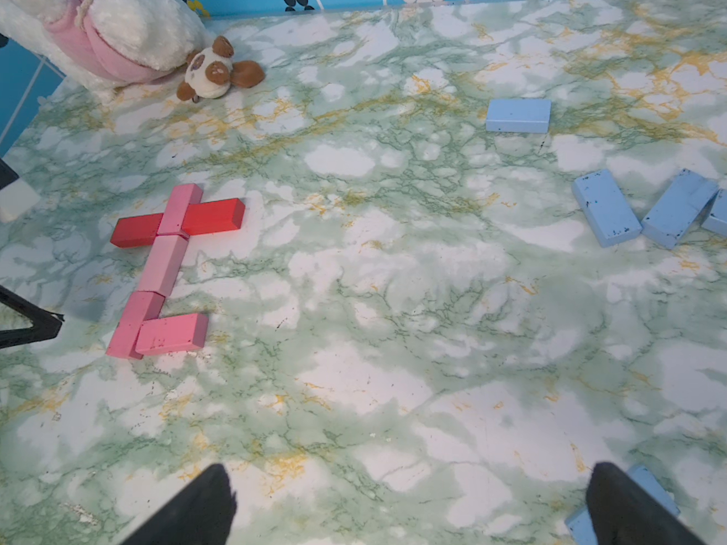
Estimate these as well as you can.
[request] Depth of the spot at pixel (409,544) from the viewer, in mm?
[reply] 244 mm.
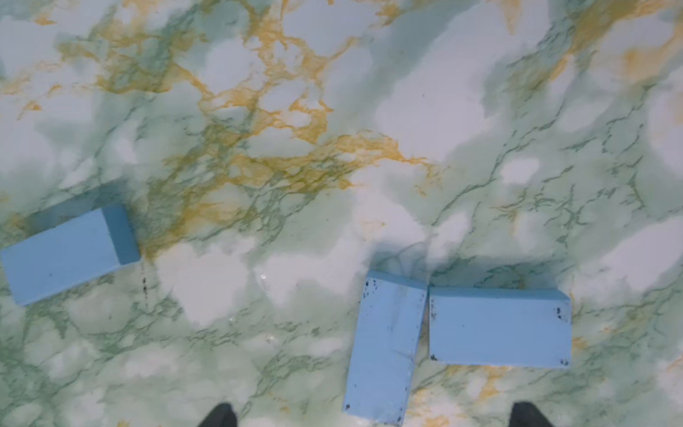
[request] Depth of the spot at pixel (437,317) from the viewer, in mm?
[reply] 179 mm.
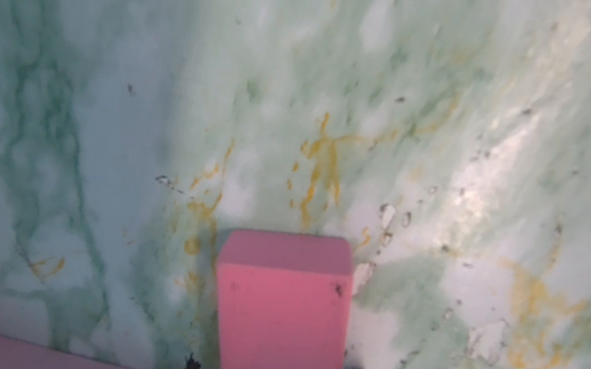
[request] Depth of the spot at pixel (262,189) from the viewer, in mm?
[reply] 79 mm.
